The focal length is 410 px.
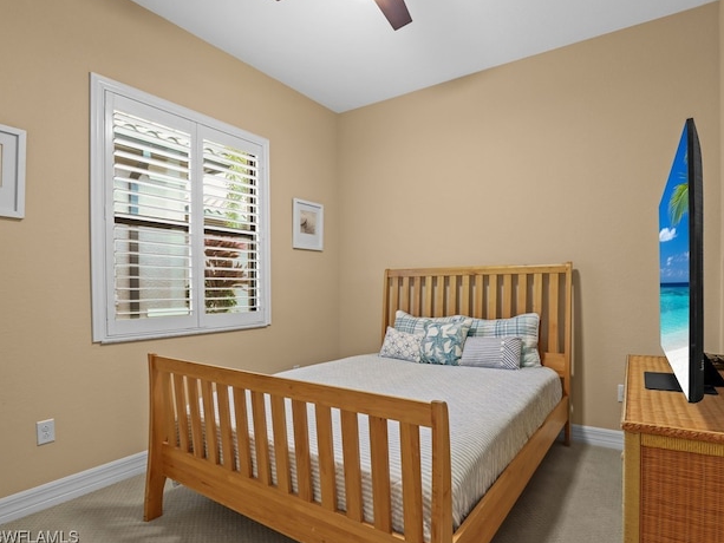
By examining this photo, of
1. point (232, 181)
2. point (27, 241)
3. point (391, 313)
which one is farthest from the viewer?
point (391, 313)

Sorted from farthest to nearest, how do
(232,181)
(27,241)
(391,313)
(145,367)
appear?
(391,313) > (232,181) > (145,367) > (27,241)

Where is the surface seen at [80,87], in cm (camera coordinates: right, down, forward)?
(-150, -98, 222)

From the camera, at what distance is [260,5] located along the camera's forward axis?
8.13ft

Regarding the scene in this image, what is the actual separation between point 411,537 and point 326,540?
1.10ft

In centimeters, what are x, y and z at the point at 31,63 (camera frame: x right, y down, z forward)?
(-162, -102, 205)

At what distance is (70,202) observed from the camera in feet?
7.15

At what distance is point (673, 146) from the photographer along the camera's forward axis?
101 inches

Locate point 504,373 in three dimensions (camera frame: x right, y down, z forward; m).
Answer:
(0.87, 0.62, 2.51)

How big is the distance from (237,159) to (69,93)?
3.59 feet

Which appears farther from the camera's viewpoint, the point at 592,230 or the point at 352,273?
the point at 352,273

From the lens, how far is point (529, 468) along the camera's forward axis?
75.8 inches

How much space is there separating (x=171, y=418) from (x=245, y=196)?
175 centimetres

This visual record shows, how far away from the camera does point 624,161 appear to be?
8.93 ft

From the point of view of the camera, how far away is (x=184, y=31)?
2724 millimetres

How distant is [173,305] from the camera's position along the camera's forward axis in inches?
104

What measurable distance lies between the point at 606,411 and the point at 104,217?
10.9 ft

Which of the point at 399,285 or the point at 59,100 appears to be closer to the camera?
the point at 59,100

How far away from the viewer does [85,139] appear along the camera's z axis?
7.35ft

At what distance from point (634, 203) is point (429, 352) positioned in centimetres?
166

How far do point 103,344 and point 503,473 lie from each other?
2.12 meters

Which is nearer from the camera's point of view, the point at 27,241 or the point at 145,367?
the point at 27,241

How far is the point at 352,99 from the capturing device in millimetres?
3780
